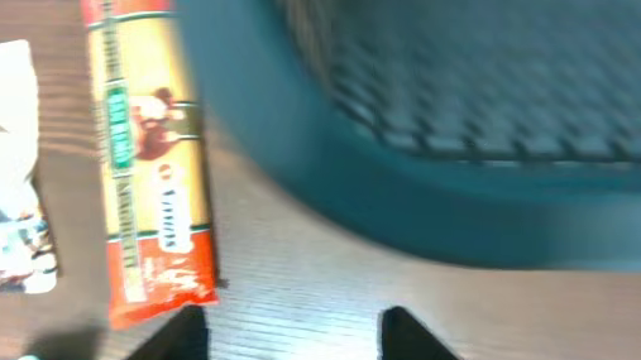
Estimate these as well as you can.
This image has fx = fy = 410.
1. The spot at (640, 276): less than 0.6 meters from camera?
Yes
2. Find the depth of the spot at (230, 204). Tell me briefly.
0.36 meters.
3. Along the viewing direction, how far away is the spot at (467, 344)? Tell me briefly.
Depth: 0.35 meters.
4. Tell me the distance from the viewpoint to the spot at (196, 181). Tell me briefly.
I'd estimate 0.34 meters.
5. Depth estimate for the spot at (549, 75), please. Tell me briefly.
The spot at (549, 75) sits about 0.33 meters away.
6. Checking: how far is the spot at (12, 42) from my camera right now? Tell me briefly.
0.36 meters from the camera.
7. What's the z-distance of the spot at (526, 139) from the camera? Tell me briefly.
Looks like 0.33 meters.
